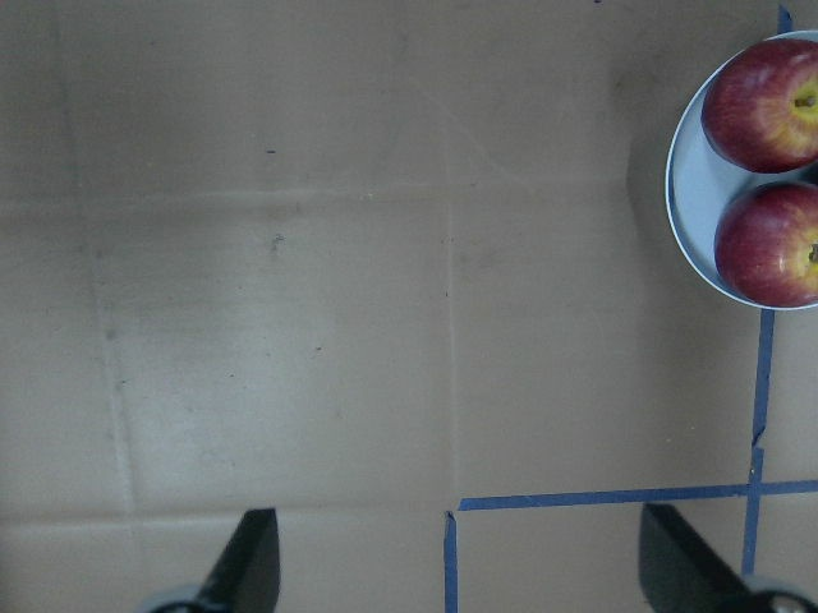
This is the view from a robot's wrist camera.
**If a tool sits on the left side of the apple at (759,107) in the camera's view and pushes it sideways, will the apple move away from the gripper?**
yes

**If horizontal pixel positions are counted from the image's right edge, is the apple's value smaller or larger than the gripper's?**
smaller

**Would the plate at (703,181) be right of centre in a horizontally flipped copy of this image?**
no

